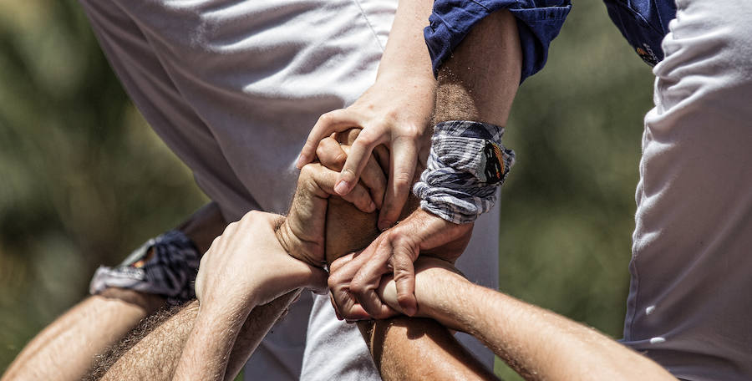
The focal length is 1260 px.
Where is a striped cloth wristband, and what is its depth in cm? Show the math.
Location: (464, 170)
Endpoints: (440, 216), (486, 123)
Size in the image = sqrt((486 - 440)^2 + (216 - 123)^2) = 104 px
Physical size: about 9.0 cm
Distance from the camera = focal length * physical size / size in the image = 1260 * 9.0 / 104 = 109.0 cm
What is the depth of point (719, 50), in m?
0.94
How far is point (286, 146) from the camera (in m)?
1.32
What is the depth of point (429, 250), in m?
1.09
